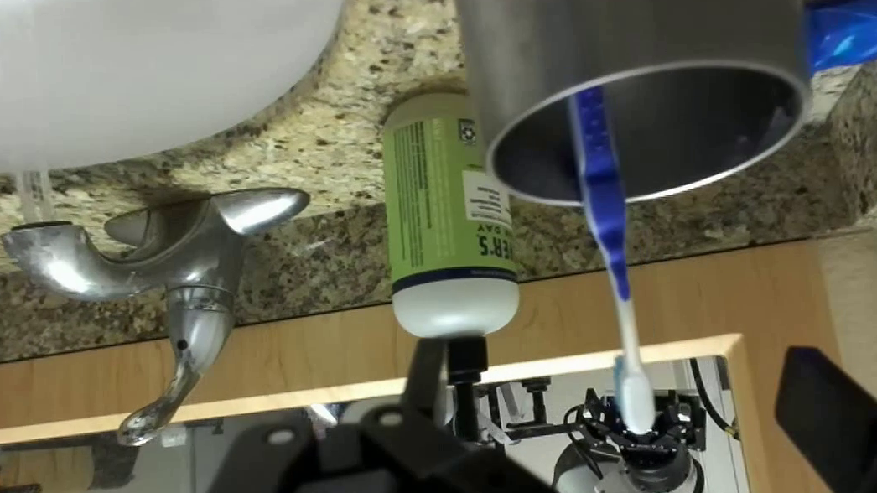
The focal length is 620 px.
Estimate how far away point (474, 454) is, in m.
0.10
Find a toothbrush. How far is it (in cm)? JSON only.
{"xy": [604, 202], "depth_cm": 18.5}
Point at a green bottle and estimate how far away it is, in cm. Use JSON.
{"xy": [434, 206], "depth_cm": 31.0}
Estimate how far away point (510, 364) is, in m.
0.44
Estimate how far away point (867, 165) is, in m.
0.38
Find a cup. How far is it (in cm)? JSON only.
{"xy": [682, 22], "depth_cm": 12.4}
